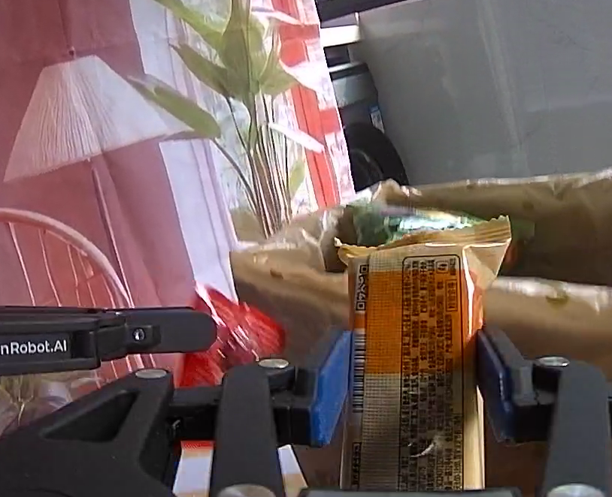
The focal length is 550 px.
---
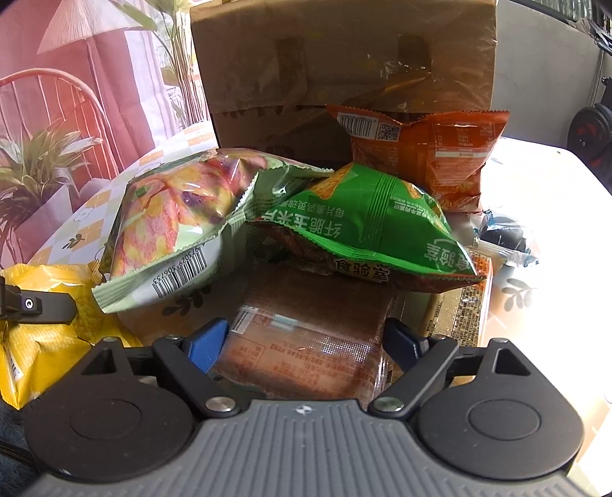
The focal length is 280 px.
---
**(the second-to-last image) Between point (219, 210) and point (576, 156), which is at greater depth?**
Point (576, 156)

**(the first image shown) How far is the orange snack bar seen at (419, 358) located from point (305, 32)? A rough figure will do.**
90cm

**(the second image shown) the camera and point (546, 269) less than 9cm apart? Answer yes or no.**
No

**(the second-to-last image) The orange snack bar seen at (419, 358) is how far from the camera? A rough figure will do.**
12cm

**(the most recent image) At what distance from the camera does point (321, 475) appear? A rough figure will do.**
4cm

